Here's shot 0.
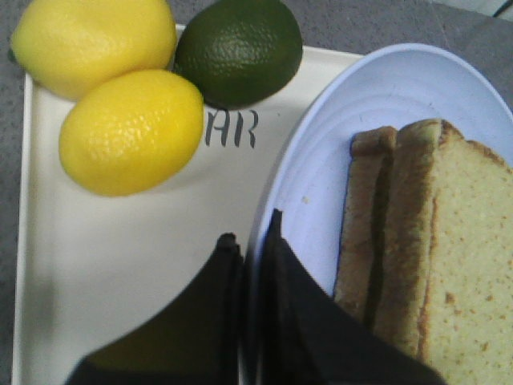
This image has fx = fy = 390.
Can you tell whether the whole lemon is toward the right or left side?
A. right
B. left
B
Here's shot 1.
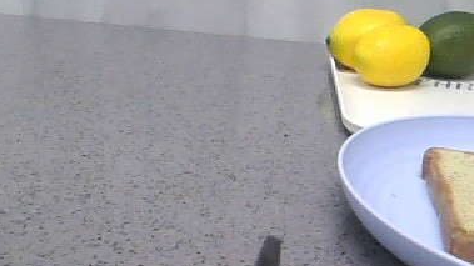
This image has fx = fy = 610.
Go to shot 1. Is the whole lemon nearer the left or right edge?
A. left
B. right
B
